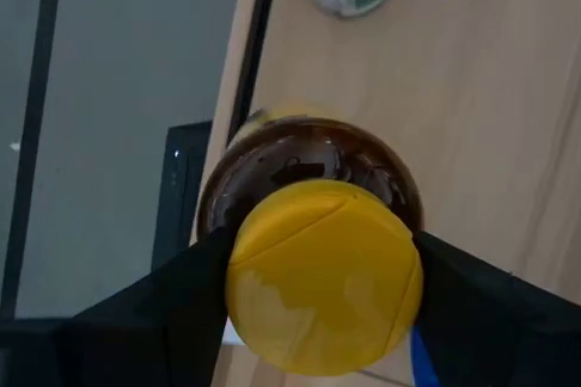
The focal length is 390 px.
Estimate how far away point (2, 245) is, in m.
1.337
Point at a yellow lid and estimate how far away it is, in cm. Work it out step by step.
Pixel: (326, 275)
Edges: (230, 264), (421, 292)
Span in pixels = sqrt((421 - 230)^2 + (292 - 264)^2) = 193 px
Physical span ≈ 4.3 cm
Depth = focal length * physical span / span in pixels = 390 * 4.3 / 193 = 8.7 cm
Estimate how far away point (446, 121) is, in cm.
24.6
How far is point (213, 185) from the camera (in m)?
0.109
